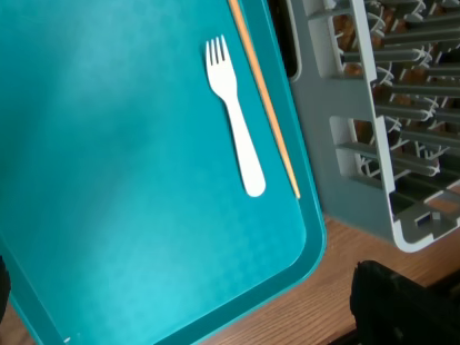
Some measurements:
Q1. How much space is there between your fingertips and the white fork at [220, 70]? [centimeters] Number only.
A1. 25.3

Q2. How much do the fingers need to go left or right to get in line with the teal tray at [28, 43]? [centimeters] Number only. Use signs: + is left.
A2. +11.8

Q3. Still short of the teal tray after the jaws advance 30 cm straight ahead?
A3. no

